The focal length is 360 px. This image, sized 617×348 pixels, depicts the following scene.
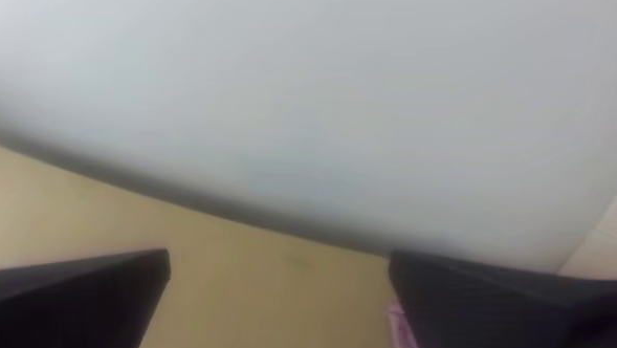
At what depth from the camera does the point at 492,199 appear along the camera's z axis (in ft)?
1.832

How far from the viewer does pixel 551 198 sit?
1.806 feet

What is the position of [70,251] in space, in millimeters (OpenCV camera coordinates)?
(-274, 92, 346)

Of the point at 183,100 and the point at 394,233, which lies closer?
the point at 183,100

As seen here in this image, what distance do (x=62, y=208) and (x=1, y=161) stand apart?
0.546ft

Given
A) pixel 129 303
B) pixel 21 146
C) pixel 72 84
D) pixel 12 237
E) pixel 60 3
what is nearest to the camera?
pixel 129 303

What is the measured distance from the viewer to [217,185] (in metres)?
0.572

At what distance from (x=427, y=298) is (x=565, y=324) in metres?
0.047

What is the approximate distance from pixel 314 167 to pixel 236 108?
0.476ft

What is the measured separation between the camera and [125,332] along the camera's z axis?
76 mm

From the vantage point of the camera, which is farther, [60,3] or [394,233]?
[394,233]

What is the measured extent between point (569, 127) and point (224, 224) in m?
0.550

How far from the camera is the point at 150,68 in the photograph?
1.515 feet

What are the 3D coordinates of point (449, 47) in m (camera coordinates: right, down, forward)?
(0.185, -0.162, 0.421)

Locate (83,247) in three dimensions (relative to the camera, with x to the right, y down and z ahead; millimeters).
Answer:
(-262, 89, 356)

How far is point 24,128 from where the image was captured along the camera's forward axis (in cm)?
53.3

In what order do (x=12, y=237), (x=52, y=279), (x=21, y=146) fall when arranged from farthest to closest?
(x=21, y=146)
(x=12, y=237)
(x=52, y=279)

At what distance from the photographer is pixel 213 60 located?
0.453 meters

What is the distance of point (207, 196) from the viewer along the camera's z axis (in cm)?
58.6

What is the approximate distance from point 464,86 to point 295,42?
0.235m

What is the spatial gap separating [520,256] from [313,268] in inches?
18.93

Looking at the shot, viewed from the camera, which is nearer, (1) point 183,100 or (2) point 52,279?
(2) point 52,279

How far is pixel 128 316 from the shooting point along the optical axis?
0.254ft
